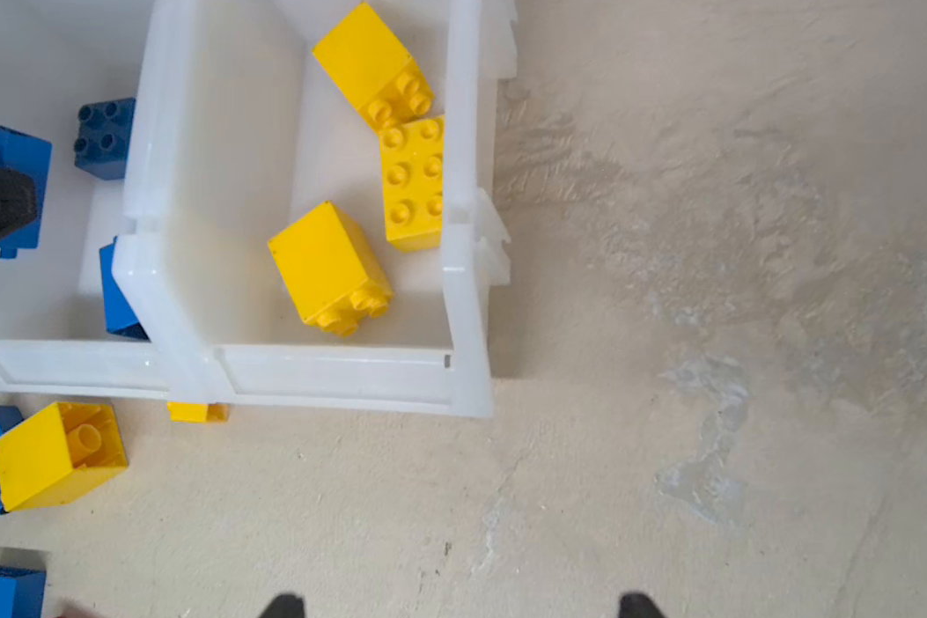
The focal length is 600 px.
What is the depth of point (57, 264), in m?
0.30
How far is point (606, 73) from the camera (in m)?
0.26
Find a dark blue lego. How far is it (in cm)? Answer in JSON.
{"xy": [3, 589], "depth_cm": 27.3}
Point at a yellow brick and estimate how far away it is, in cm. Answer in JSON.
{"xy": [361, 54], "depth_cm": 25.4}
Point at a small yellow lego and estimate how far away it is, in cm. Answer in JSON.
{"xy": [62, 450], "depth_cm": 26.1}
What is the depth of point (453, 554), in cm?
24.0
